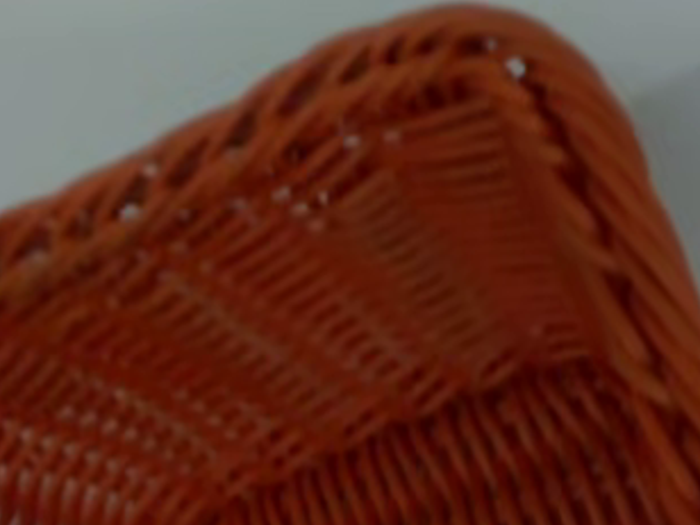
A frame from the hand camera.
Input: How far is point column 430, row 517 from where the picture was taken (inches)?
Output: 12.4
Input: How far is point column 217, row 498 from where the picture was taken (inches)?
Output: 13.7
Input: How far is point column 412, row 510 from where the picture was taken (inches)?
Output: 12.5
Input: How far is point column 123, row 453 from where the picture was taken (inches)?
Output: 13.6
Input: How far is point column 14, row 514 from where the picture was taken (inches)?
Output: 13.3
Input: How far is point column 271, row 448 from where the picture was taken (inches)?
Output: 13.4
